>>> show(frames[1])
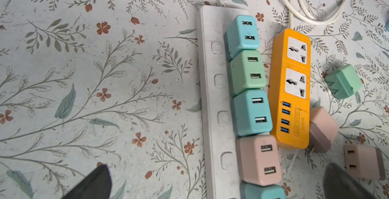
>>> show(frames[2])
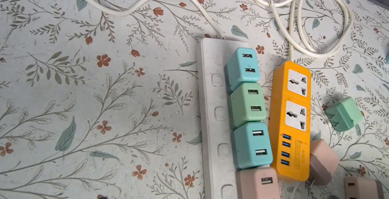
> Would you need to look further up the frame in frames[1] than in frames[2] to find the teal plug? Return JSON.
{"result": "yes"}
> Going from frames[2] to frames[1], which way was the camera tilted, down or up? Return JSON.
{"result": "down"}
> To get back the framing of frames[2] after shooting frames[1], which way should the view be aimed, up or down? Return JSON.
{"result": "up"}
